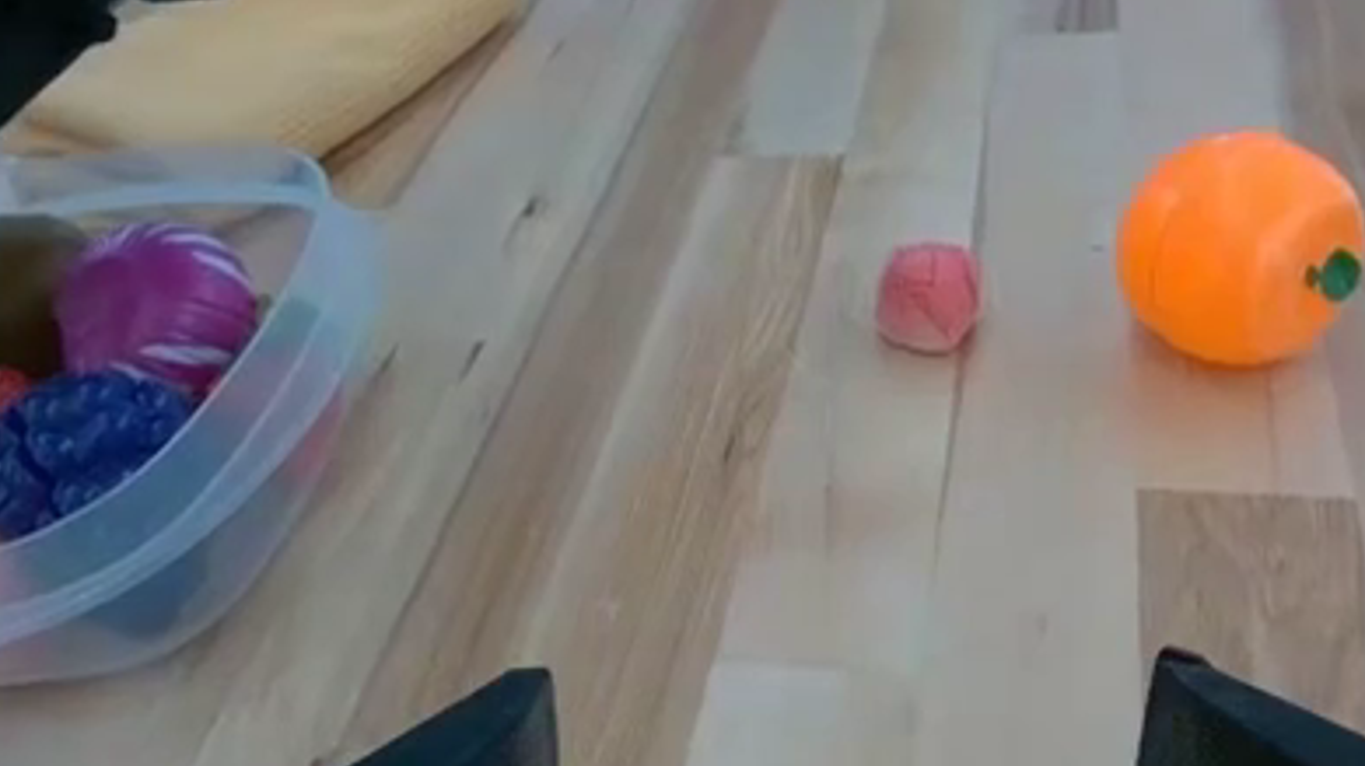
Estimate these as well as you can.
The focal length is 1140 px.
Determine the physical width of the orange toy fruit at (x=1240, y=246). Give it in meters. 0.055
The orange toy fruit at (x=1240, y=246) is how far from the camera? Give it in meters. 0.259
